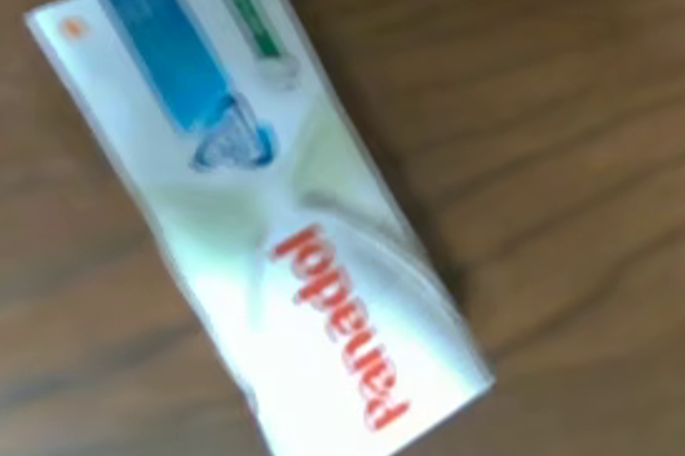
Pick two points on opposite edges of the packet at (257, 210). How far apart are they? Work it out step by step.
True size ≈ 4.9 cm
Edges: (166, 263), (365, 150)
Size in the image = √((365 − 166)² + (263 − 150)²) = 229 px
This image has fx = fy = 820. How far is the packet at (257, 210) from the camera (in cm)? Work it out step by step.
Distance = focal length × true size ÷ size in the image = 820 × 4.9 ÷ 229 = 17.5 cm
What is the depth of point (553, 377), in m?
0.22
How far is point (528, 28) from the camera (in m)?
0.22
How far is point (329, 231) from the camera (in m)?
0.18
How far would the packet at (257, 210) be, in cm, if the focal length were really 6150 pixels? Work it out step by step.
Distance = focal length × true size ÷ size in the image = 6150 × 4.9 ÷ 229 = 131.6 cm
